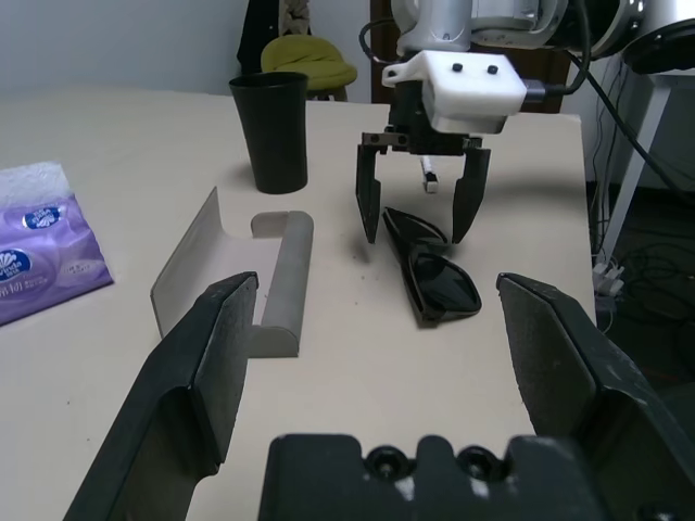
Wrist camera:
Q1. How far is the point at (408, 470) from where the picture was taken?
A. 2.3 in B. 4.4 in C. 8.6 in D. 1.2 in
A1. A.

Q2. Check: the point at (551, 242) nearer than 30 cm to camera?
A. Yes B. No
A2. B.

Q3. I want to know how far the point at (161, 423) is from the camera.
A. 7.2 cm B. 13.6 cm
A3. A.

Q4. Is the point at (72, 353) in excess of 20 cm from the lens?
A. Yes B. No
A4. A.

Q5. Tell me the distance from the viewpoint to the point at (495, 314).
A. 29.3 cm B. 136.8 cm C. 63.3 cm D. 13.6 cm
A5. A.

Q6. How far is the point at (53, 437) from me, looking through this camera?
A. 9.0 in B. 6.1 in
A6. A.

